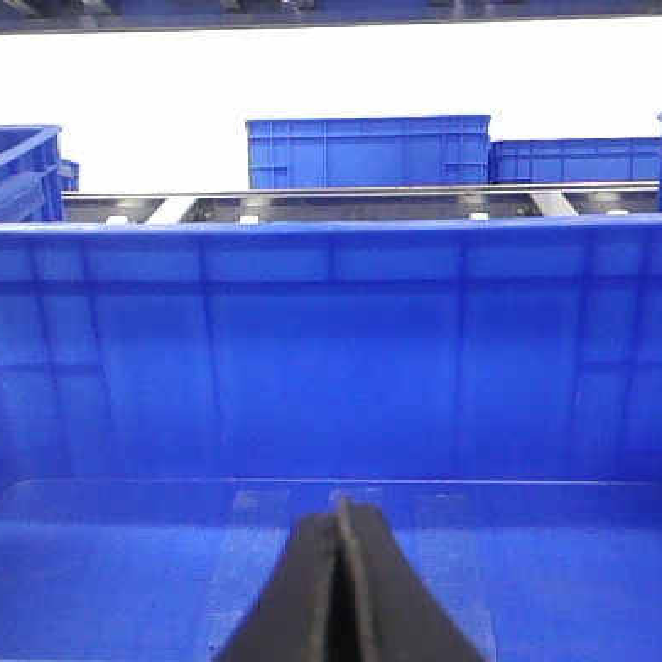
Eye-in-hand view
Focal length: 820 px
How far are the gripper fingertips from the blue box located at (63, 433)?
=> 397 mm.
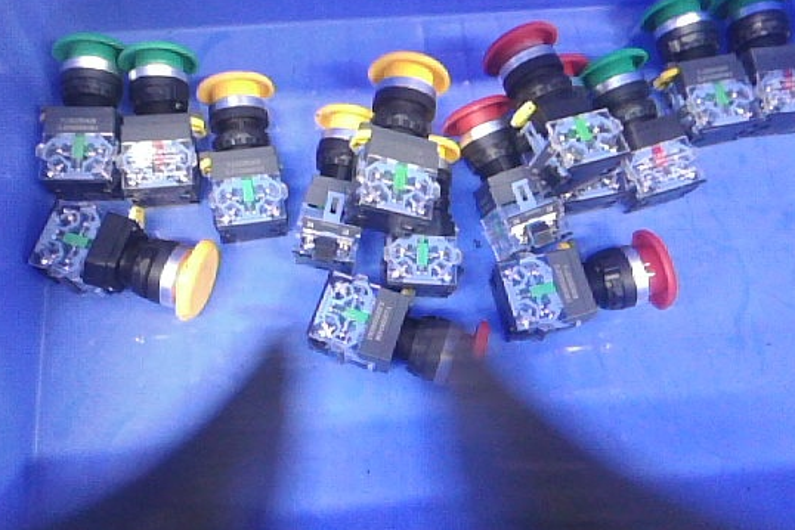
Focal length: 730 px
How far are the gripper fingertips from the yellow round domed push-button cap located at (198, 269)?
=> 221 mm.
